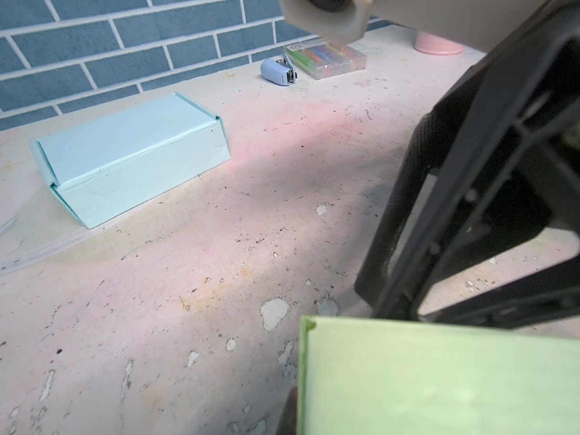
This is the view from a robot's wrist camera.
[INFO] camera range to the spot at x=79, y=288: 20.7 centimeters
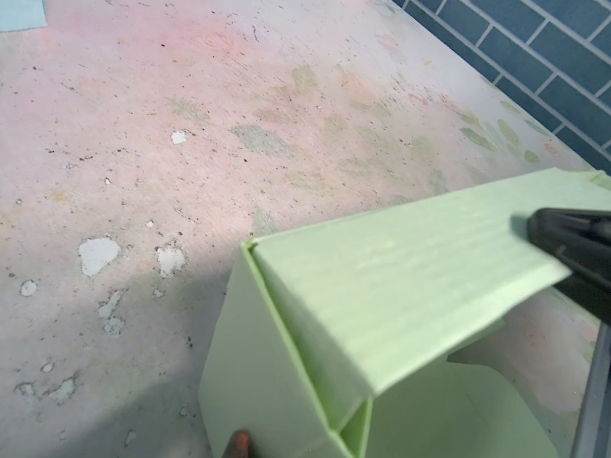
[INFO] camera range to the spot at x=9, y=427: 11.1 centimeters
